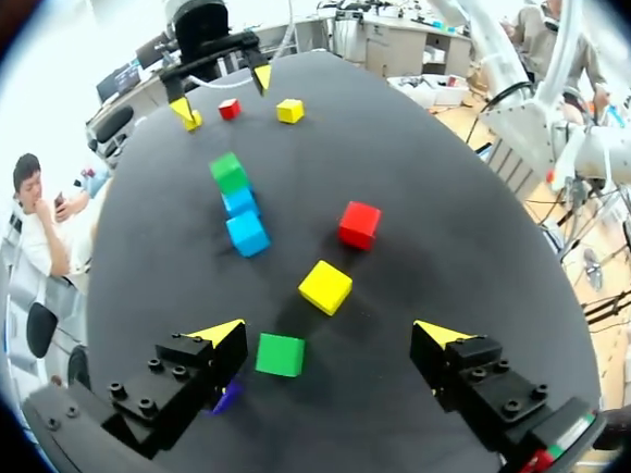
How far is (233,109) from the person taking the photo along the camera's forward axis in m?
0.377

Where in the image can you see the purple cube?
(224, 398)

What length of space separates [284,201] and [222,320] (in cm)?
14.8

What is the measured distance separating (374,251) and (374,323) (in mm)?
71

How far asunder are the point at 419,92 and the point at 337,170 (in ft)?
6.004

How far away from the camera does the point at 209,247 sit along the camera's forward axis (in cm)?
24.5

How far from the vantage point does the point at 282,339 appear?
0.161 meters

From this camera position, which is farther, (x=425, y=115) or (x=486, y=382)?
(x=425, y=115)

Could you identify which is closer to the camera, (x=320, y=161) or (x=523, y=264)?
(x=523, y=264)

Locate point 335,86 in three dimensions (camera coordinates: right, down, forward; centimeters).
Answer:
(3.9, -32.3, 41.5)

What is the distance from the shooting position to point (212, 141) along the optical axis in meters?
0.357

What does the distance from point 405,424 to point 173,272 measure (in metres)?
0.288

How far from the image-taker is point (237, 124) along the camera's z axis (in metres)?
0.375

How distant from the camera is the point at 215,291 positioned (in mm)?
216

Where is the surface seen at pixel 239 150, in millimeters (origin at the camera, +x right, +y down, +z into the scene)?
(-120, -135, 329)

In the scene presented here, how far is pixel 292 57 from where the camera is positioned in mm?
583

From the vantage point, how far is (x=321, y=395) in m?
0.159

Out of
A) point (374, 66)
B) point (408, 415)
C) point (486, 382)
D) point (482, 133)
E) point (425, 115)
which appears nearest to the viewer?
point (486, 382)
